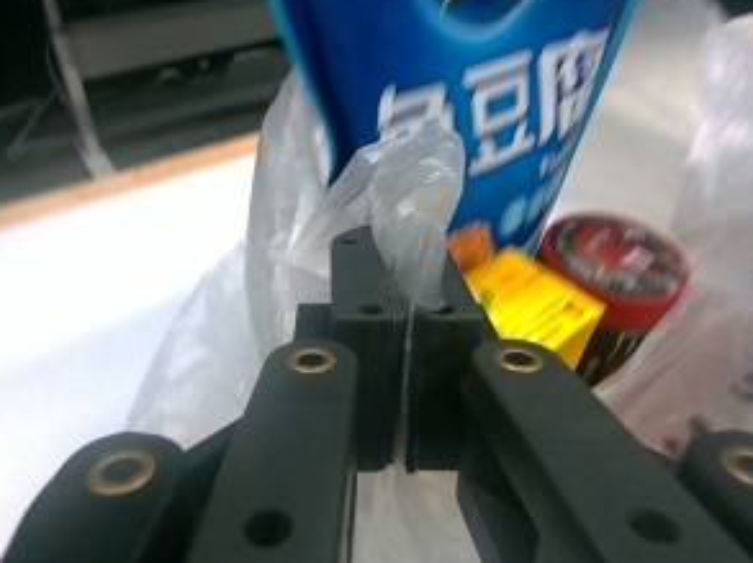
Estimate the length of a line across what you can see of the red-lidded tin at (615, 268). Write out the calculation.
Actual size ≈ 6.4 cm
Endpoints: (597, 214), (640, 341)
Size in the image = sqrt((640 - 597)^2 + (341 - 214)^2) = 134 px
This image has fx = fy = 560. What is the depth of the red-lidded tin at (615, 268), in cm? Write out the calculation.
Distance from the camera = focal length * actual size / size in the image = 560 * 6.4 / 134 = 26.7 cm
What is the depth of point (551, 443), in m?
0.061
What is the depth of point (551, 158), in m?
0.226
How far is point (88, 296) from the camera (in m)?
0.328
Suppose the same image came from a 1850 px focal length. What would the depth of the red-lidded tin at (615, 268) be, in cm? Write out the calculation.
Distance from the camera = focal length * actual size / size in the image = 1850 * 6.4 / 134 = 88.4 cm
